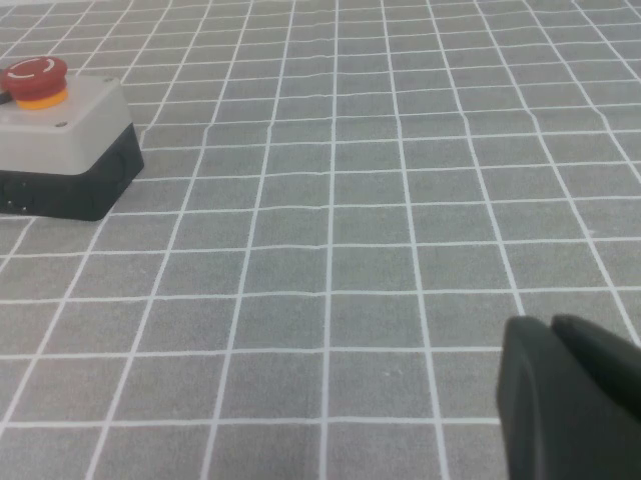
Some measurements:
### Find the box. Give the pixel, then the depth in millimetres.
(61, 149), 358 millimeters

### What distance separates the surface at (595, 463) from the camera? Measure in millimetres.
45 millimeters

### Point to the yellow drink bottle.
I'd need a view that shows the yellow drink bottle, and this one doesn't.

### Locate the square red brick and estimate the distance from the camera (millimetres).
I can't tell, because I don't see any square red brick.

